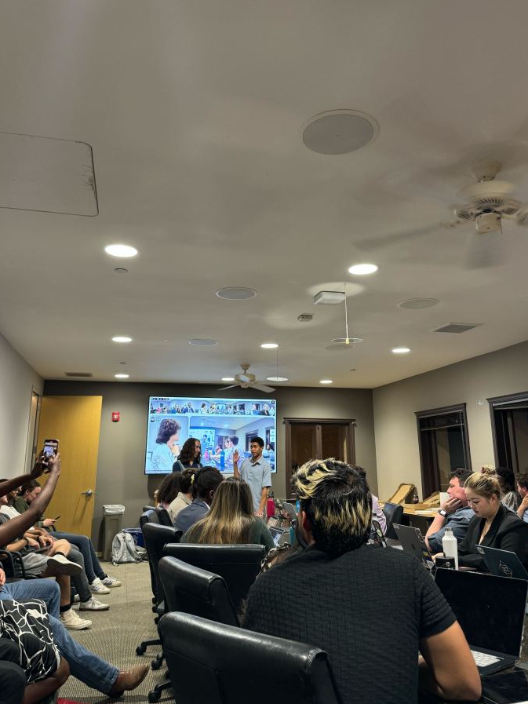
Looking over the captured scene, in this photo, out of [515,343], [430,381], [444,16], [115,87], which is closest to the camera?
[444,16]

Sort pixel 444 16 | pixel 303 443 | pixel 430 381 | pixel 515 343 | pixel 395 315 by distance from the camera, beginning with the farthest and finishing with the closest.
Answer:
pixel 303 443 → pixel 430 381 → pixel 515 343 → pixel 395 315 → pixel 444 16

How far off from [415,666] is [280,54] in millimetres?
1854

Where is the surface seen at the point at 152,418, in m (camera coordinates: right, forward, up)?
(-1.86, 9.30, -1.11)

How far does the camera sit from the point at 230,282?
4.31m

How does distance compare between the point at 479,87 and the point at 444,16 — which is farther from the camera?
the point at 479,87

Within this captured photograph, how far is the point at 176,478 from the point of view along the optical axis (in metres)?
5.56

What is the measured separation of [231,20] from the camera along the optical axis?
69.1 inches

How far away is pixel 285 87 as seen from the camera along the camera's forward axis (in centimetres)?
207

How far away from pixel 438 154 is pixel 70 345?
16.9 feet

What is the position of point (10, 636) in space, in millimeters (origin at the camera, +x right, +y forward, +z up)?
(-1097, 2445, -1231)

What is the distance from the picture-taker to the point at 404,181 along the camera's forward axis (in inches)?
109

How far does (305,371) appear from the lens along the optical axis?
8430mm

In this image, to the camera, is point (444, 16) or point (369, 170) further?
point (369, 170)

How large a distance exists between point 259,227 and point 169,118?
3.69 ft

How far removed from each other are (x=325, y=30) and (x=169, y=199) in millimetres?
1361

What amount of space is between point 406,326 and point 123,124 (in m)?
4.04

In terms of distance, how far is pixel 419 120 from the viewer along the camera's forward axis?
2.28 meters

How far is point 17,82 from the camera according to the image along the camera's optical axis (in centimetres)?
204

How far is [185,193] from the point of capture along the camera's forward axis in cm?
287

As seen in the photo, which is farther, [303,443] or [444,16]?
[303,443]

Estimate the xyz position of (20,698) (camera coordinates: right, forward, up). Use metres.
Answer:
(-0.96, 2.23, -1.36)

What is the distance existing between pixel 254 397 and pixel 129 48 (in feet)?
26.1
